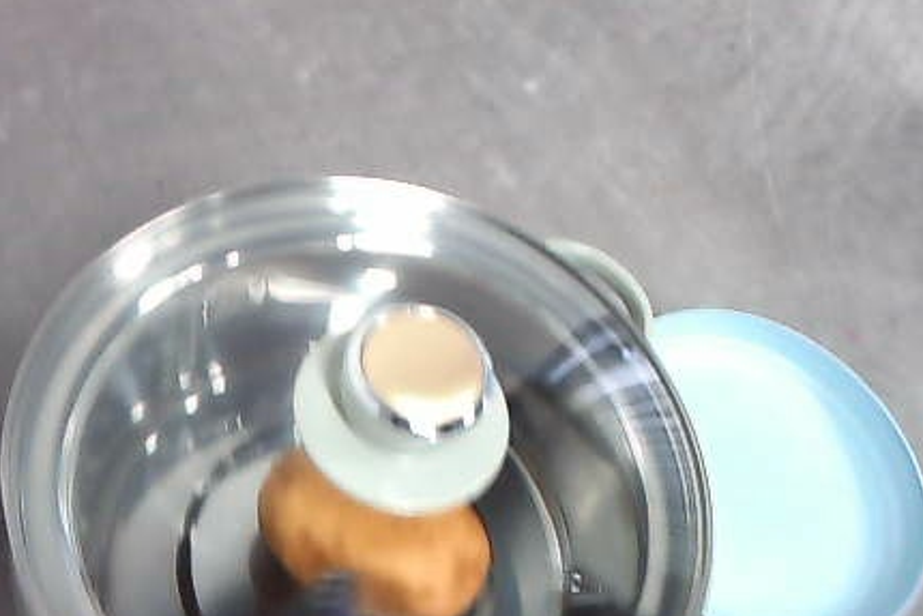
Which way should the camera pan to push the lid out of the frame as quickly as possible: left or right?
Right.

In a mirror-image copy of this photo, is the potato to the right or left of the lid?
Left.

